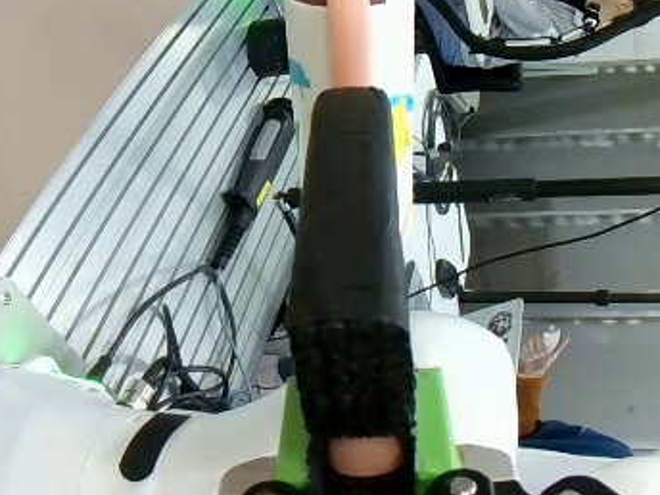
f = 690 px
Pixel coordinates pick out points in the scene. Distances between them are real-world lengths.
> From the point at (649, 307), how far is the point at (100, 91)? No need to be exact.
About 311 centimetres
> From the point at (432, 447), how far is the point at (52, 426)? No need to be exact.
About 37 centimetres
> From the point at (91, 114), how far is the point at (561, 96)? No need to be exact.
About 412 centimetres
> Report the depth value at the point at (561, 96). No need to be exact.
About 412 centimetres
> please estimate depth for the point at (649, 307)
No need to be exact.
About 303 centimetres
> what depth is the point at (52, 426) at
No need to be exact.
About 42 centimetres
